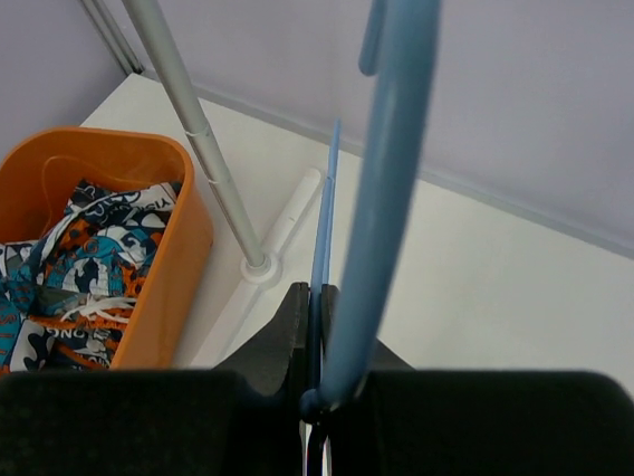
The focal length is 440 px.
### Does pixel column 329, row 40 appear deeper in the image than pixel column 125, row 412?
yes

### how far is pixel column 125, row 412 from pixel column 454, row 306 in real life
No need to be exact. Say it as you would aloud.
sixty centimetres

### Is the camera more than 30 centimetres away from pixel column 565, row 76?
yes

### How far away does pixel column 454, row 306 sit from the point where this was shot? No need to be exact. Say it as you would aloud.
fifty-nine centimetres

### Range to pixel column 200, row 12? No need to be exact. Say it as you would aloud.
sixty-six centimetres

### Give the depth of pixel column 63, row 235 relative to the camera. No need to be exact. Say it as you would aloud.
fifty centimetres

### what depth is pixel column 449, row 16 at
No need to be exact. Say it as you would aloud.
forty-six centimetres

